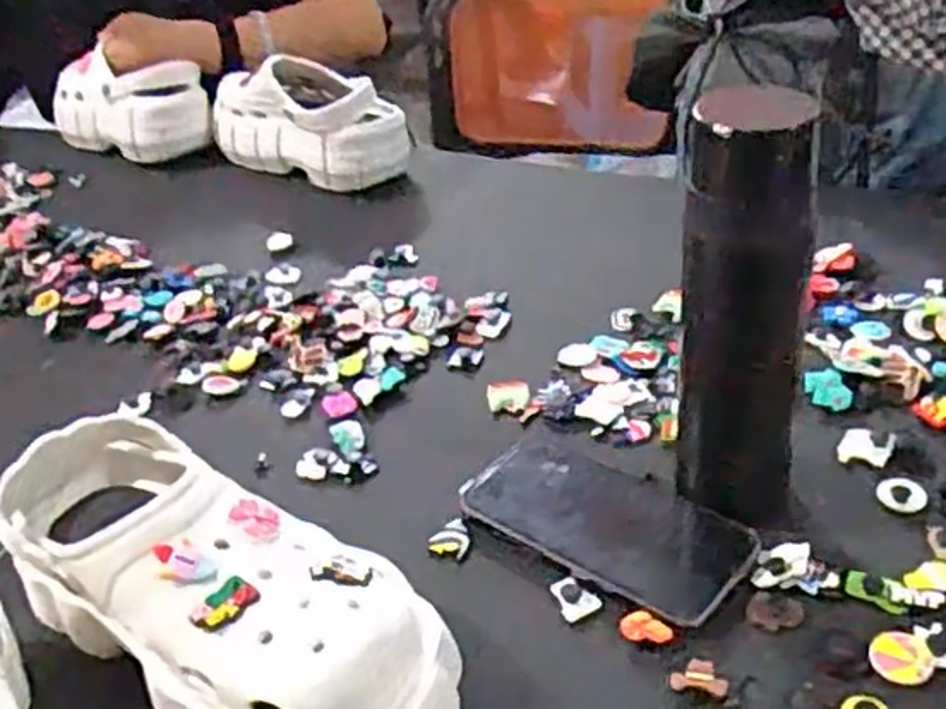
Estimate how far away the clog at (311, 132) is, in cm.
101.8
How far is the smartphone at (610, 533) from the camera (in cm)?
56.1
